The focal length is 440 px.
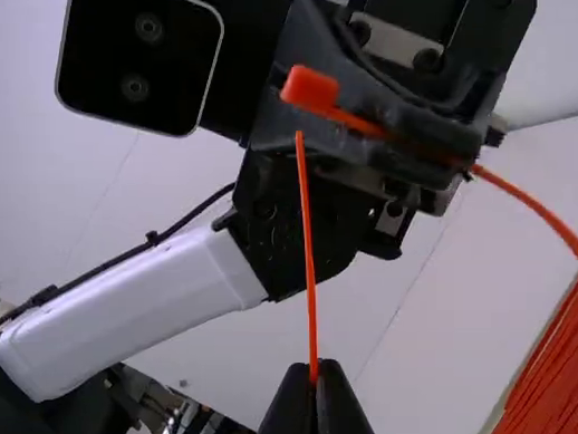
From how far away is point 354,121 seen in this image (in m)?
0.079

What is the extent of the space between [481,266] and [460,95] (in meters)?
0.619

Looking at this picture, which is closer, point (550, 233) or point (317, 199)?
point (317, 199)

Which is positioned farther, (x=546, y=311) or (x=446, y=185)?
(x=546, y=311)

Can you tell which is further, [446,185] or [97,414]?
[97,414]

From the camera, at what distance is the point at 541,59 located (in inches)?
24.13

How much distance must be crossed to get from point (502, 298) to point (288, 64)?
0.559 meters

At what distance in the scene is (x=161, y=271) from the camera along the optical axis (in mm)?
259

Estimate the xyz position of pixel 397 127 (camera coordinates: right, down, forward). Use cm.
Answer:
(1.8, -1.5, 7.3)

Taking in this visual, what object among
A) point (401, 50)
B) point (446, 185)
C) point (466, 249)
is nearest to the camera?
point (446, 185)

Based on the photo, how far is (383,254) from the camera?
0.558 feet

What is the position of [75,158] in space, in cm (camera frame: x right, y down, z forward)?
(-39.4, -10.7, 83.1)

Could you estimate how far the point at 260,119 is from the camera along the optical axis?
149 mm

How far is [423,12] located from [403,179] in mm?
86

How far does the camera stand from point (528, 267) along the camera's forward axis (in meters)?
0.565

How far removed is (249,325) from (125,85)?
0.764 metres

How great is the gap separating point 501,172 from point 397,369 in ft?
1.319

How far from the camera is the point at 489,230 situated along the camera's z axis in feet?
2.314

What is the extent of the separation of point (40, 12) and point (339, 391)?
95.5 centimetres

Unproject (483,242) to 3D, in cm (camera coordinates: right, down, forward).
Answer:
(32.2, 4.2, 70.4)

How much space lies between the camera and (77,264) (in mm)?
841

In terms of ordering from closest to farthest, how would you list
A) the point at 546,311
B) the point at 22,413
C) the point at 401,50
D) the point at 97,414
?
the point at 401,50, the point at 22,413, the point at 97,414, the point at 546,311

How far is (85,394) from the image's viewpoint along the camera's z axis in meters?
0.326
